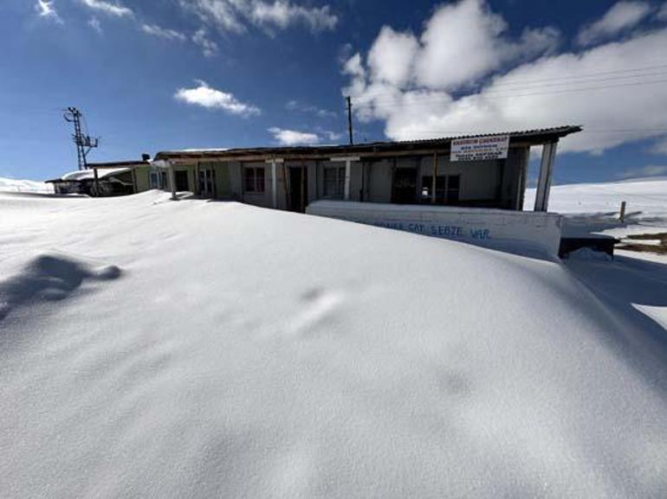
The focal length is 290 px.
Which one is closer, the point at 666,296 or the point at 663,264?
the point at 666,296

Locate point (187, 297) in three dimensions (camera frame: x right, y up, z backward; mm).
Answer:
(-1508, -492, -2992)

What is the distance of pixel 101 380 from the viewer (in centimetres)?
190

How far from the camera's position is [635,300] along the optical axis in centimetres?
546

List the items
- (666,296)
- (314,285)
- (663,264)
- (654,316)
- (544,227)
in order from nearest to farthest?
1. (314,285)
2. (654,316)
3. (666,296)
4. (544,227)
5. (663,264)

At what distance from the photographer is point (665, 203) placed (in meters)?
30.3

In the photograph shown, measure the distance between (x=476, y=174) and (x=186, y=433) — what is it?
11.8 m

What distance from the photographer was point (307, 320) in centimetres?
256

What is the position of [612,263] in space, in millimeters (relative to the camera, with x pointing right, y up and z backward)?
(8313, -412, -8617)

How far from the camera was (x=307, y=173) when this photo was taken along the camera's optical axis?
12.9m

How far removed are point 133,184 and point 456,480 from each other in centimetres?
2610

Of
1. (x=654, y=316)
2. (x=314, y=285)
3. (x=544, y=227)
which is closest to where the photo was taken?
(x=314, y=285)

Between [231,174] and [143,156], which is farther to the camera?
[143,156]

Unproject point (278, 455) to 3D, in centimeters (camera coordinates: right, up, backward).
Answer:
(-28, -106, -149)

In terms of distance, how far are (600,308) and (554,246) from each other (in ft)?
17.0

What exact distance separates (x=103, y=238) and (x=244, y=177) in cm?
878

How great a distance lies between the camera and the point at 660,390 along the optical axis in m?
1.99

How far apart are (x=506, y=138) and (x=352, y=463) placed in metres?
8.93

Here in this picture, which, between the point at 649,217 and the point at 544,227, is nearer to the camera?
the point at 544,227

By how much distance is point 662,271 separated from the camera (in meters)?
7.87

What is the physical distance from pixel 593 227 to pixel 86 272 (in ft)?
78.6

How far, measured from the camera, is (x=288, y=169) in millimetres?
13258

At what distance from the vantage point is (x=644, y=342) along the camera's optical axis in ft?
9.52
